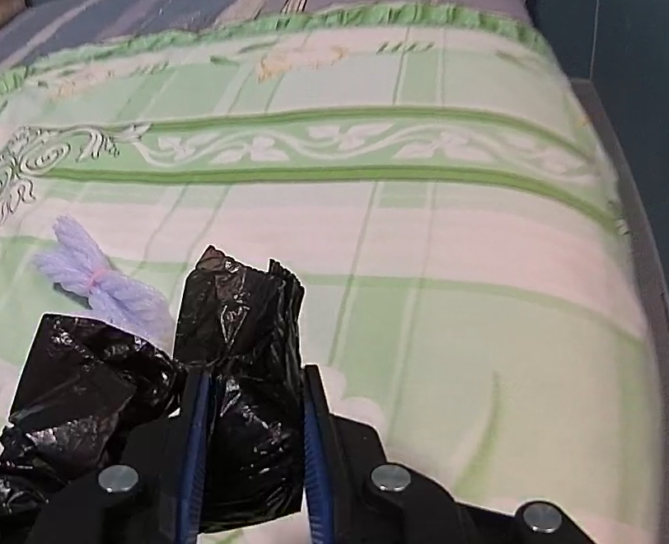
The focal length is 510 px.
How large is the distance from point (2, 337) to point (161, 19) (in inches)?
34.50

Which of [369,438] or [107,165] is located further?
[107,165]

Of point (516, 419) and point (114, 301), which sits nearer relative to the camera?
point (516, 419)

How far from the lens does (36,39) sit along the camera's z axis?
112.4 centimetres

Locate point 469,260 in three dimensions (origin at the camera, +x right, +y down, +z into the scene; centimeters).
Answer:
(8.4, -0.7, 30.8)

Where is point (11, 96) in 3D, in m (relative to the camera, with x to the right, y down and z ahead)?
(-0.541, -0.302, 0.696)

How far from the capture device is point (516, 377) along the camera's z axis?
0.251 m

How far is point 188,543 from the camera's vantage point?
0.218ft

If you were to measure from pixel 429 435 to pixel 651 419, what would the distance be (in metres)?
0.147

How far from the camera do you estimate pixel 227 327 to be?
0.130 meters

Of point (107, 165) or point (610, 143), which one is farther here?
point (610, 143)

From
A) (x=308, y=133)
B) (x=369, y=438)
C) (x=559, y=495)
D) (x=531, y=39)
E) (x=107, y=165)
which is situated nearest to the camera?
(x=369, y=438)

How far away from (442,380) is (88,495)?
21.4 cm

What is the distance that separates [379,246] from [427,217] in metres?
0.040

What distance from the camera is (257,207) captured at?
1.280 ft

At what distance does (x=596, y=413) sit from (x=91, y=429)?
241 mm

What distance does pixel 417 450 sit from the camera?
0.236m

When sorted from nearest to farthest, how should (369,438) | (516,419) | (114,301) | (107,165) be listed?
(369,438)
(516,419)
(114,301)
(107,165)

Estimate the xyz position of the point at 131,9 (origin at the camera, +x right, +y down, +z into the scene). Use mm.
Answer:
(-497, -672, 1090)

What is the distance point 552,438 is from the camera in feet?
0.745

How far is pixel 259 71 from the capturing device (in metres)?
0.547

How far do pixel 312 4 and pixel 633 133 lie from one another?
0.854m

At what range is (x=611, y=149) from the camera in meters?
1.180
